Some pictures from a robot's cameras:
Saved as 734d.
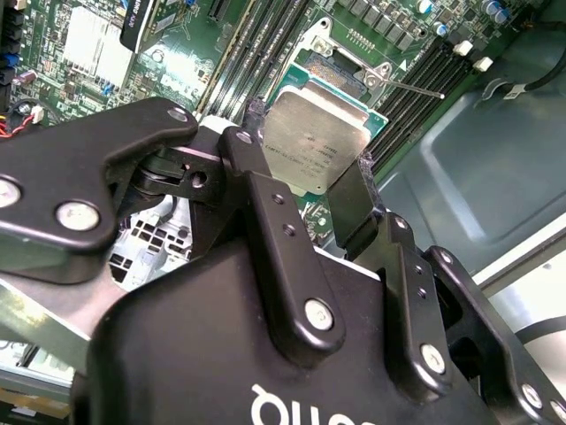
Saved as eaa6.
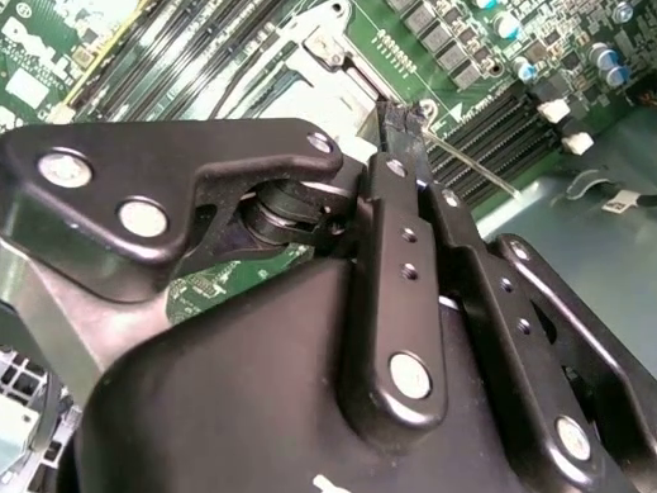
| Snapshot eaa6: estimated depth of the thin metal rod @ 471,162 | 8.9 inches |
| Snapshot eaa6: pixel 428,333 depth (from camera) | 3.0 inches |
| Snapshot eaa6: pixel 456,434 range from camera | 2.9 inches |
